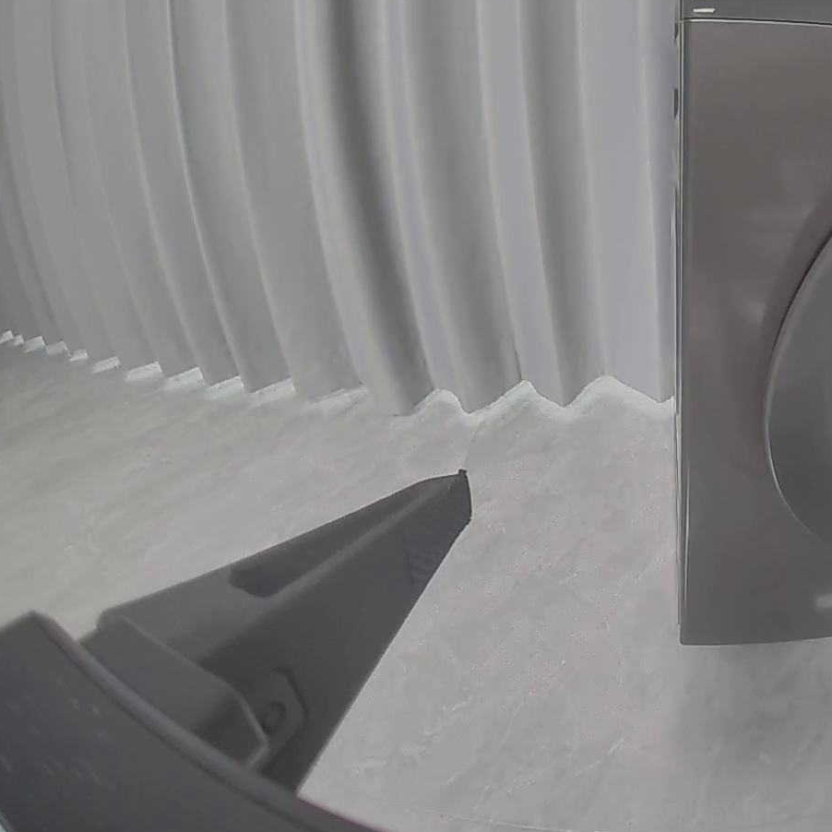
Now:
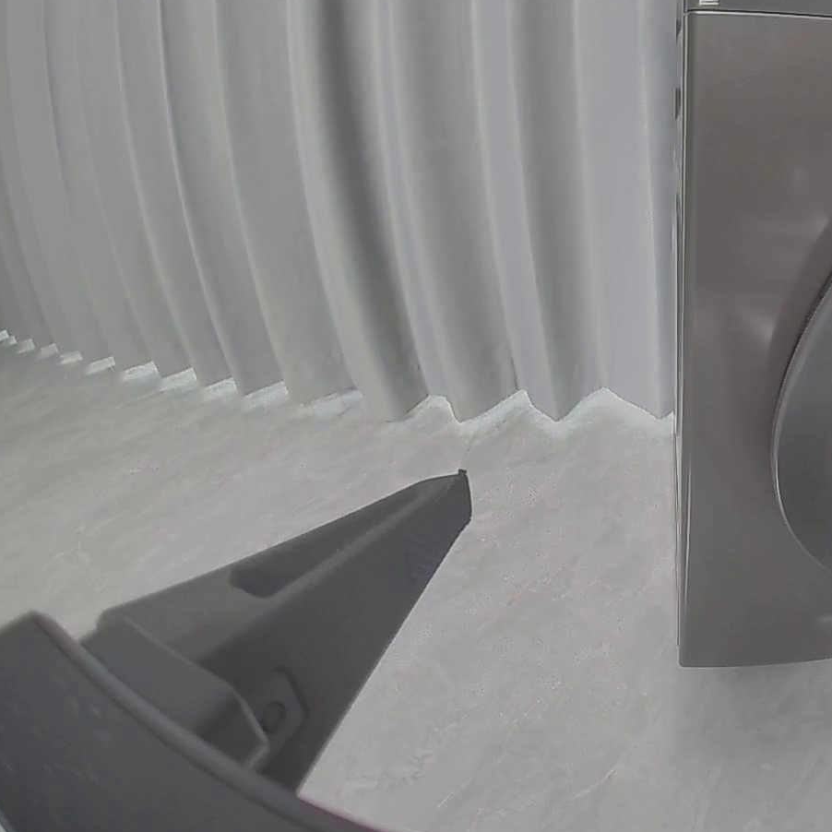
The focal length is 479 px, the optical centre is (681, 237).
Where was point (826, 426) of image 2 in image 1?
[814, 398]
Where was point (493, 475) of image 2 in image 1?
[499, 464]
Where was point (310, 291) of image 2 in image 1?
[319, 287]
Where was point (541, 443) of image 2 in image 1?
[546, 433]
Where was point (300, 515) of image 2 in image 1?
[310, 505]
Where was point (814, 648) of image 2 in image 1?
[811, 627]
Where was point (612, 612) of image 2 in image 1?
[616, 595]
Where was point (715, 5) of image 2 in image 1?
[708, 13]
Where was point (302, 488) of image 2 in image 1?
[311, 480]
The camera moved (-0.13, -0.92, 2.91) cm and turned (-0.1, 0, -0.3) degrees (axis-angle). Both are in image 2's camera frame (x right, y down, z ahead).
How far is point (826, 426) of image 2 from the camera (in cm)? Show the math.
Match in image 1: (814, 398)
Lens distortion: too large to triangulate
Depth by eye ≈ 29.3 cm
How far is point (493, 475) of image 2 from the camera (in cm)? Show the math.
Match in image 1: (499, 464)
Lens distortion: too large to triangulate
Depth by eye ≈ 78.4 cm
